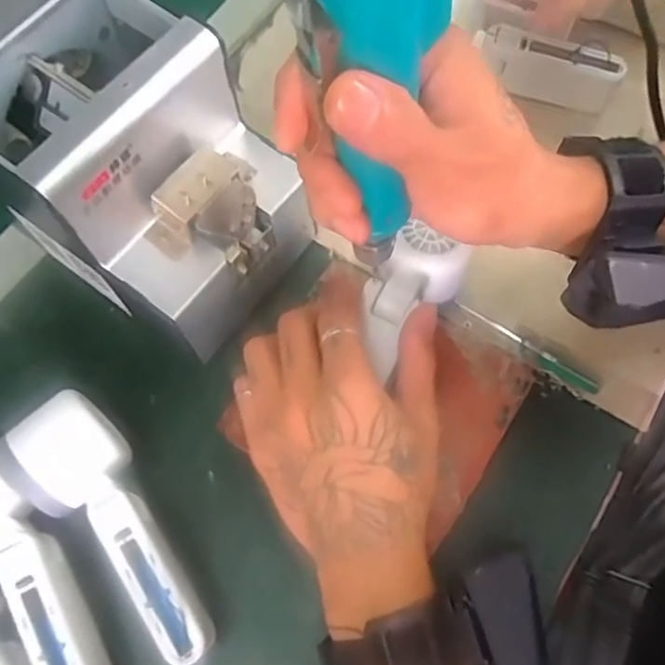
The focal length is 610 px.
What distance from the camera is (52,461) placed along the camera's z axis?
0.332 m

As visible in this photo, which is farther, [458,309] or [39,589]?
[458,309]

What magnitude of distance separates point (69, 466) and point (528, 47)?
16.05 inches

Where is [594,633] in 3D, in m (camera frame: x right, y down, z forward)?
(0.209, 0.240, 0.466)

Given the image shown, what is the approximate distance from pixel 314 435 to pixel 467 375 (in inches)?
4.35

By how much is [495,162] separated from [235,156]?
0.180 meters

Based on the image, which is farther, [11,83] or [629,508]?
[629,508]

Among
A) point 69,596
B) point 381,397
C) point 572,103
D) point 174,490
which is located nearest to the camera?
point 381,397

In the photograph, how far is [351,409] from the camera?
0.289 meters

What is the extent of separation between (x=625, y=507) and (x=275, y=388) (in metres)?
0.351

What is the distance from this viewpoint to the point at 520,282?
1.297 feet

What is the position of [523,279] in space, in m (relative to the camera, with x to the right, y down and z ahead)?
(0.124, -0.033, 0.394)

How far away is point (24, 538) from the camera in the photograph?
12.95 inches

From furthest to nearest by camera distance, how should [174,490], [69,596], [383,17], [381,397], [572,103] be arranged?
[572,103] → [174,490] → [69,596] → [381,397] → [383,17]

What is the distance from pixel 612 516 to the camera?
19.53 inches

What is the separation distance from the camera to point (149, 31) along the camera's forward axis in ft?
1.162

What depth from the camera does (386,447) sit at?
0.949 ft

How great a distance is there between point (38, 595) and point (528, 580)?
0.823ft

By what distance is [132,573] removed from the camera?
0.322 metres

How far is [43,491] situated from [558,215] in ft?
0.986

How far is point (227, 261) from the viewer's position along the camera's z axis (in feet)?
1.148

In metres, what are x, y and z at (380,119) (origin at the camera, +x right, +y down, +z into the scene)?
(0.017, -0.071, 0.210)

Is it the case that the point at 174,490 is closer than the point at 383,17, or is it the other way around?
the point at 383,17
